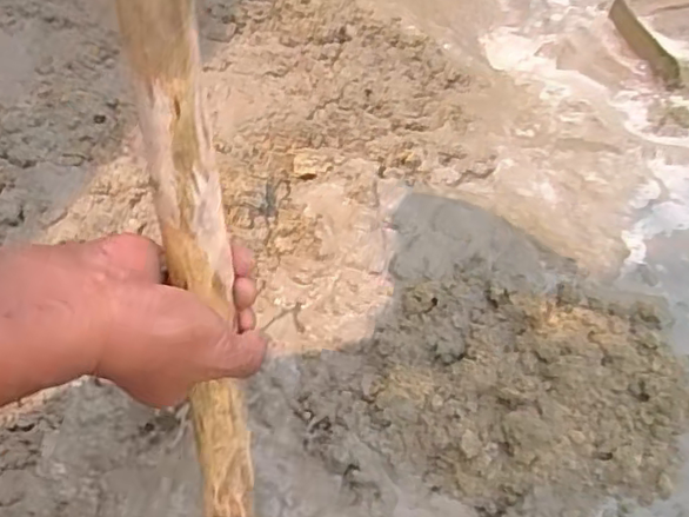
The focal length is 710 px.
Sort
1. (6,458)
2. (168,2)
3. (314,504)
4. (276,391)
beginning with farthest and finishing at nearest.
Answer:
(6,458) > (276,391) > (314,504) > (168,2)

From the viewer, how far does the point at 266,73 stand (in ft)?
3.751

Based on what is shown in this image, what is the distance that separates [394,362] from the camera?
0.828 m

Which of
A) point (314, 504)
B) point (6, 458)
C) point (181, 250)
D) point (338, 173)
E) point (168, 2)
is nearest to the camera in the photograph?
point (168, 2)

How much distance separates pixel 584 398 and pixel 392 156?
16.77 inches

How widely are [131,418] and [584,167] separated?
0.728 meters

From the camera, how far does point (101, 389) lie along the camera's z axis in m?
0.858

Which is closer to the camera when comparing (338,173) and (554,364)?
(554,364)

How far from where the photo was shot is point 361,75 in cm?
111.4

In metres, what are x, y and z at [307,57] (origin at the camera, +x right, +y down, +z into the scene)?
(-0.059, -0.323, 1.140)

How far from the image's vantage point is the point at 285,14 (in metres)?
1.220

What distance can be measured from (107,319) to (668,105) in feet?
3.511

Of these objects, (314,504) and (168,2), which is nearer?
(168,2)

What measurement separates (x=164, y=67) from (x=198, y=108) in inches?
1.06

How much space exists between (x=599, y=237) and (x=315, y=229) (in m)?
0.394

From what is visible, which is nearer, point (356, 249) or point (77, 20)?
point (356, 249)

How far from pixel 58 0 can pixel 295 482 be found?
3.455ft

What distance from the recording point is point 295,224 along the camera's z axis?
37.81 inches

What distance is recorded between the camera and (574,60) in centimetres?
123.8

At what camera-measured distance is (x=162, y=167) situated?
346 mm

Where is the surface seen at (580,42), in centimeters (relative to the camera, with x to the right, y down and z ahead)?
(41.6, -38.0, 125.8)

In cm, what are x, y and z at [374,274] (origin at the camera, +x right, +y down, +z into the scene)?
(3.8, 2.1, 89.4)

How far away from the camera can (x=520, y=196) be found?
3.329ft
